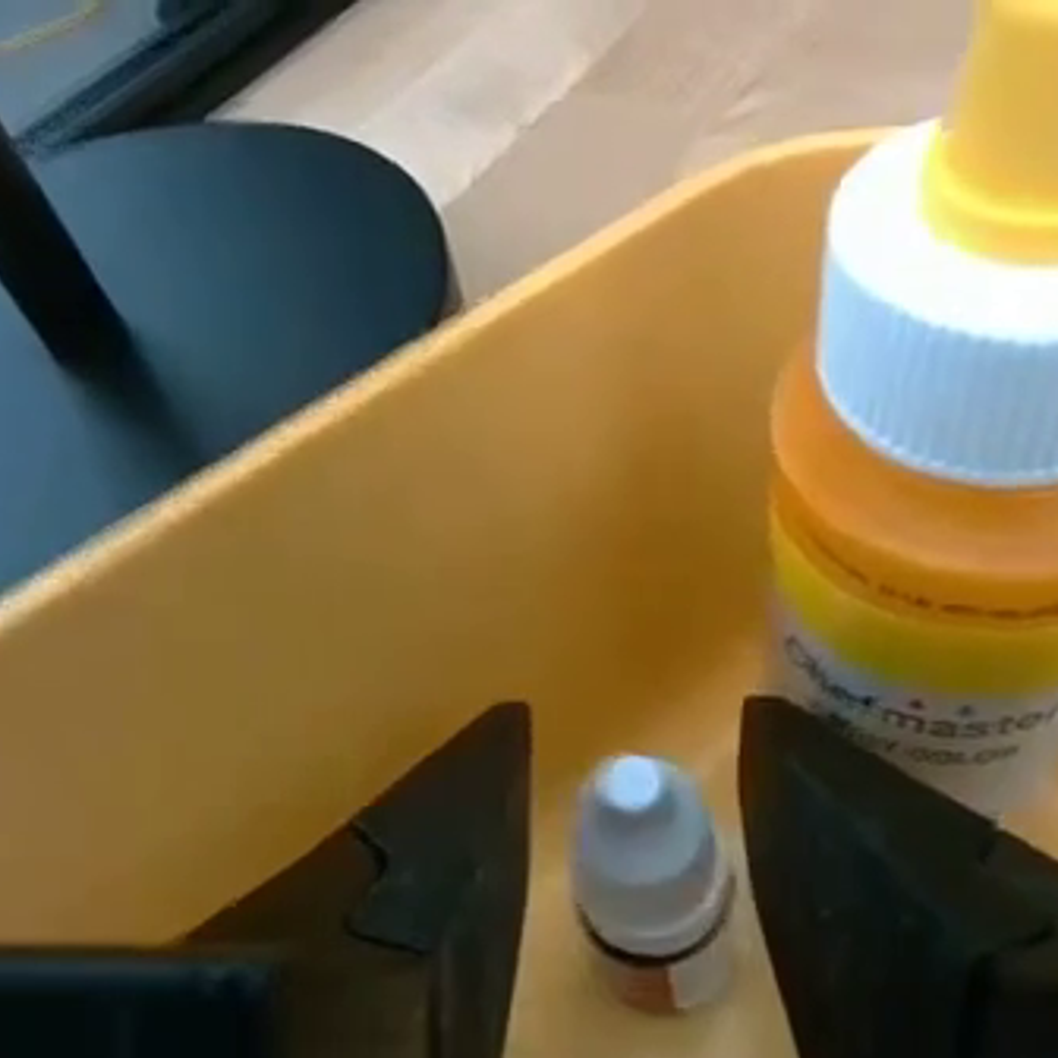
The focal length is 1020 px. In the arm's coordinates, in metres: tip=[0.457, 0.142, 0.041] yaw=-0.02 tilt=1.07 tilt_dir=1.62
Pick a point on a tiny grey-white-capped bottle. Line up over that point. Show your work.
Tiny grey-white-capped bottle: pixel (647, 883)
Going straight down, the gripper lands at: (642, 755)
Error right in the image ≈ -0.001 m
Error up in the image ≈ -0.012 m
Image right, in the arm's axes = (cos(yaw), sin(yaw)) = (cos(-0.02), sin(-0.02)) = (1.000, -0.020)
Image up, in the arm's axes = (-sin(yaw), cos(yaw)) = (0.020, 1.000)
Move = error right * image right + error up * image up = -0.001 * (1.000, -0.020) + (-0.012) * (0.020, 1.000) = (-0.001, -0.012) m
New position = tip + move = (0.457, 0.142) + (-0.001, -0.012) = (0.456, 0.130) m
Length of the move = sqrt((-0.001)^2 + (-0.012)^2) = 0.012 m
Lined up before moving (within 0.02 m)? 0.012 < 0.02, so yes
